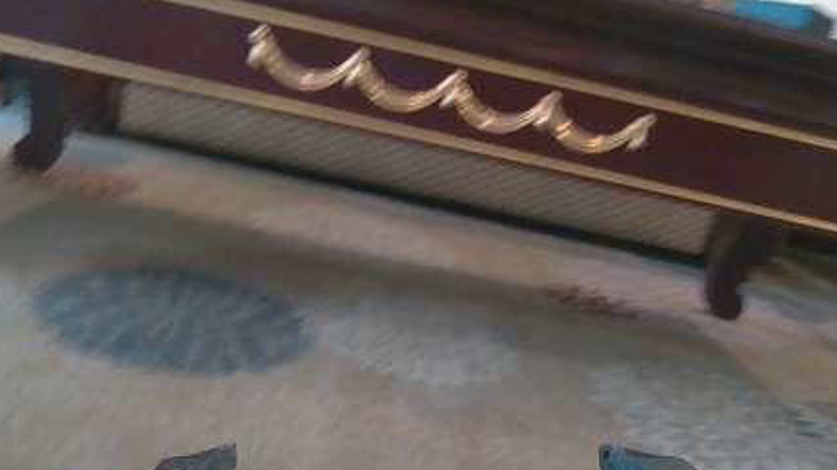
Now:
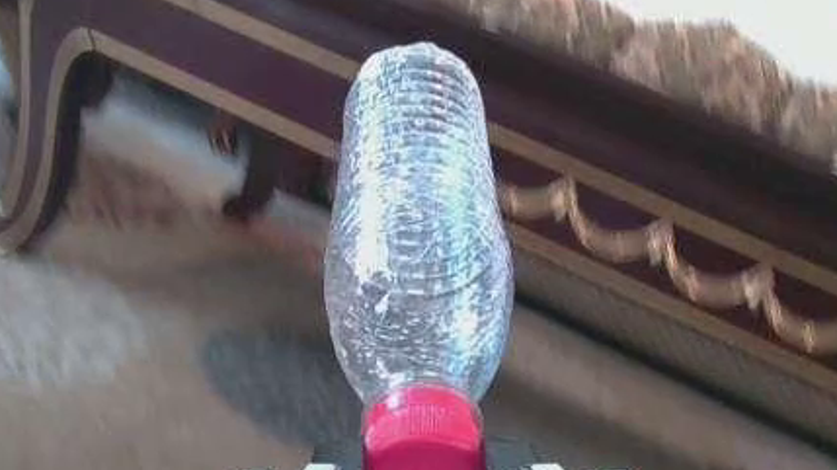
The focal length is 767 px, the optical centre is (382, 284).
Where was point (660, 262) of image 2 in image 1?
[451, 103]
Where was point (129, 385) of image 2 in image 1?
out of view
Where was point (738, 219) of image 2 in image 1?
[517, 51]
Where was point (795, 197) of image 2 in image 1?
[561, 20]
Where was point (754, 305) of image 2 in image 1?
[540, 123]
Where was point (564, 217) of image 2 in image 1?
[354, 81]
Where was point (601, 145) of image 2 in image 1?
[379, 5]
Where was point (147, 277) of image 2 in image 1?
out of view
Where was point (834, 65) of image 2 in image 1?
out of view
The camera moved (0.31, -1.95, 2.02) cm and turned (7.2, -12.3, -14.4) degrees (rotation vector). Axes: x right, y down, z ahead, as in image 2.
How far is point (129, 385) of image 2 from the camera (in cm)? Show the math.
Match in image 1: out of view, so can't triangulate
Depth by eye ≈ 85.2 cm
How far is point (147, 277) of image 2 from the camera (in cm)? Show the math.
Match in image 1: out of view, so can't triangulate
Depth by eye ≈ 117.2 cm
